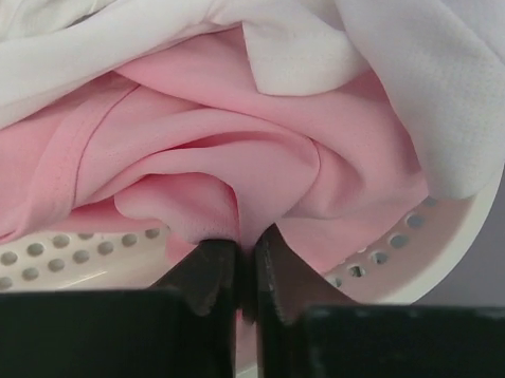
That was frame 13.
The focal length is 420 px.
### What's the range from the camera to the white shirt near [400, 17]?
10.9 cm

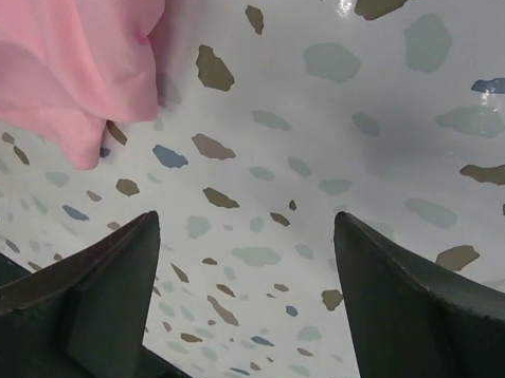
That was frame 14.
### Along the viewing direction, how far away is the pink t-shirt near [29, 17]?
16.0 cm

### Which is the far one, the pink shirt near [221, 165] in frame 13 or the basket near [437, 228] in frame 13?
the basket

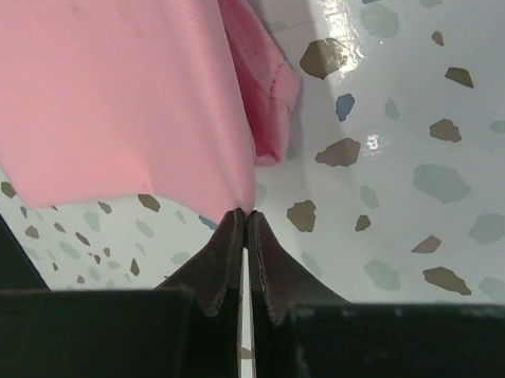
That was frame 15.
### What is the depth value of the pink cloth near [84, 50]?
18.6 cm

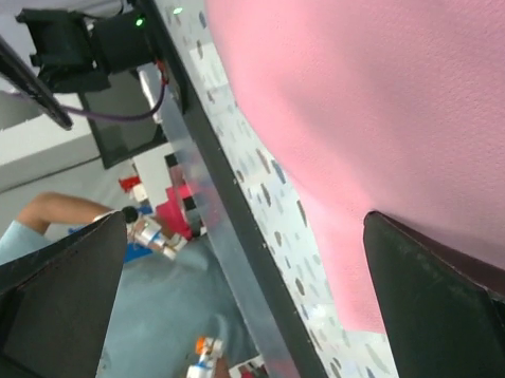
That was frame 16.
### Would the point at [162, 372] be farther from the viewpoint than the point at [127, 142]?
no

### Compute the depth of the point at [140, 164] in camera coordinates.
239.2 cm

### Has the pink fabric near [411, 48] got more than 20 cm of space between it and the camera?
no

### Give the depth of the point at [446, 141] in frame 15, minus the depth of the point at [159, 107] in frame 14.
-3.2 cm

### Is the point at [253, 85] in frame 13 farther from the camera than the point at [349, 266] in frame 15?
no

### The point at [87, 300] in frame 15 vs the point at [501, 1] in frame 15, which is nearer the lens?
the point at [87, 300] in frame 15

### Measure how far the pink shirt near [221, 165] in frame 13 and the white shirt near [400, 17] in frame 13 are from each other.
6.4 cm

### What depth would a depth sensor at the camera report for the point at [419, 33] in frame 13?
10.7 cm

